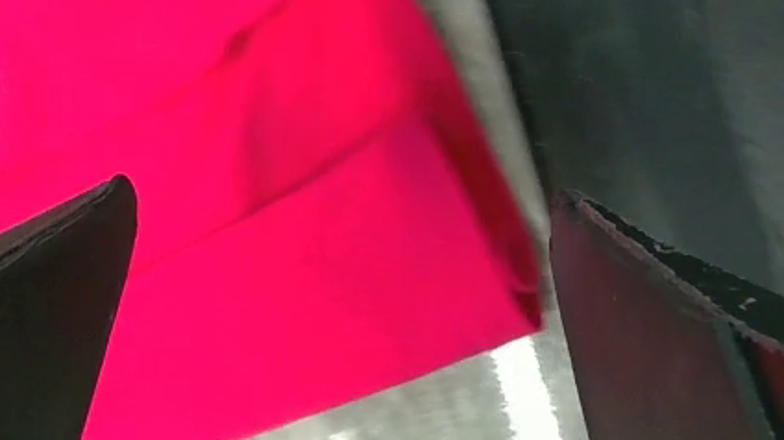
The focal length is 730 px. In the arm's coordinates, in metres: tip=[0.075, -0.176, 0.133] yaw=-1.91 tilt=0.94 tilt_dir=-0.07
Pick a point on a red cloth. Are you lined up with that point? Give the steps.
Red cloth: pixel (193, 21)
Where the gripper would land, going straight down: (464, 173)
Gap right in the picture ≈ -0.118 m
Gap up in the picture ≈ 0.059 m
Picture right, in the arm's axes = (cos(yaw), sin(yaw)) = (cos(-1.91), sin(-1.91)) = (-0.333, -0.943)
Picture up, in the arm's axes = (-sin(yaw), cos(yaw)) = (0.943, -0.333)
Move = gap right × picture right + gap up × picture up = -0.118 × (-0.333, -0.943) + 0.059 × (0.943, -0.333) = (0.095, 0.092) m
Target = tip + move = (0.075, -0.176) + (0.095, 0.092) = (0.170, -0.084) m
Distance to move = √(0.095² + 0.092²) = 0.132 m
Lined up (within 0.02 m)? 0.132 ≥ 0.02, so no
